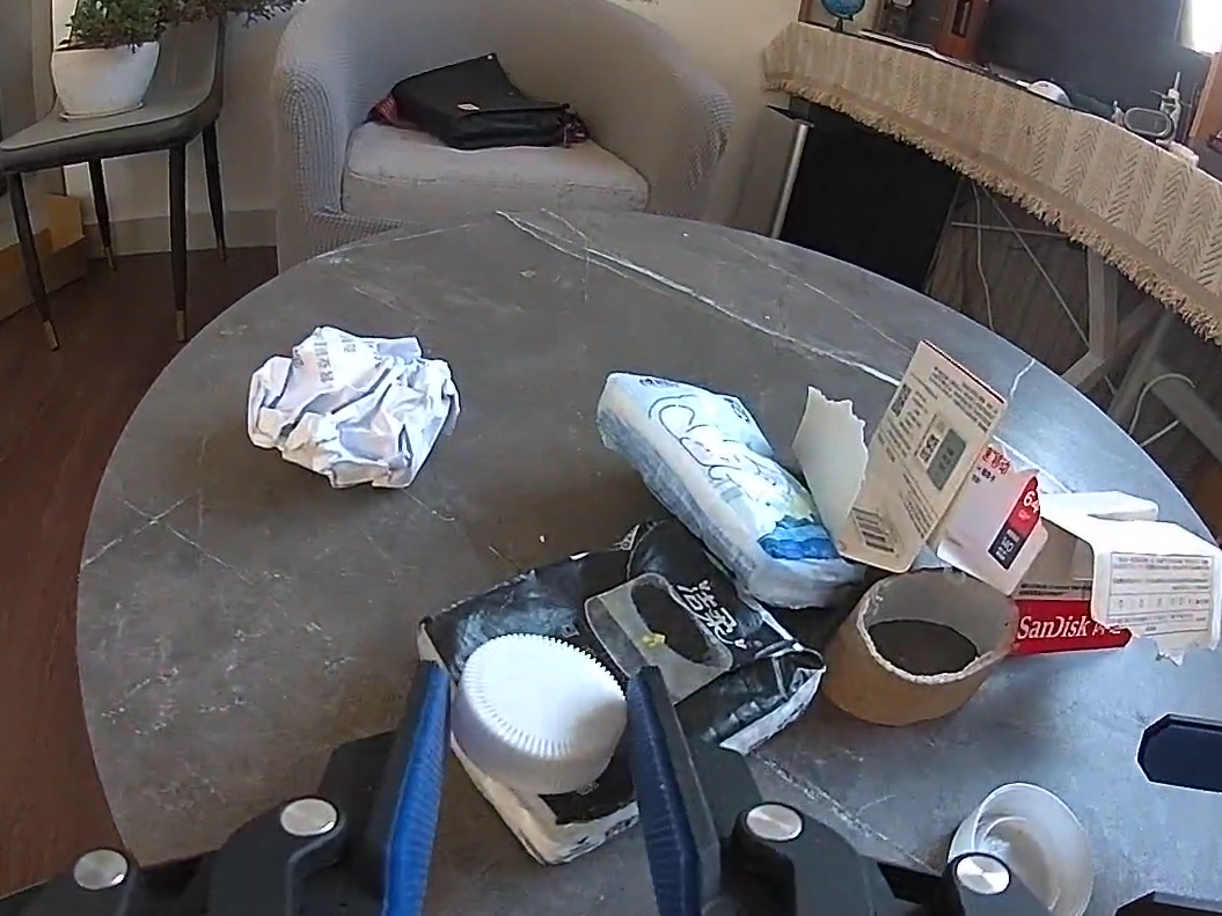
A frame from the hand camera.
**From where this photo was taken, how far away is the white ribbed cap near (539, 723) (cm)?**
The white ribbed cap near (539, 723) sits about 11.5 centimeters away.

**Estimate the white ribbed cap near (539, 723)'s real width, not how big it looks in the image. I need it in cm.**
Roughly 2.9 centimeters.

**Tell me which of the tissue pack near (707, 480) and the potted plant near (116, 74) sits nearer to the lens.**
The tissue pack is in front.

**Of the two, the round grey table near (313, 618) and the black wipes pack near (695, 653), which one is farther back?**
That's the round grey table.

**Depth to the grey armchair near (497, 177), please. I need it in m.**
It's roughly 0.988 meters from the lens.

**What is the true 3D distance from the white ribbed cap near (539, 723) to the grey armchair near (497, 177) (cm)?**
It comes to 102.1 centimeters.

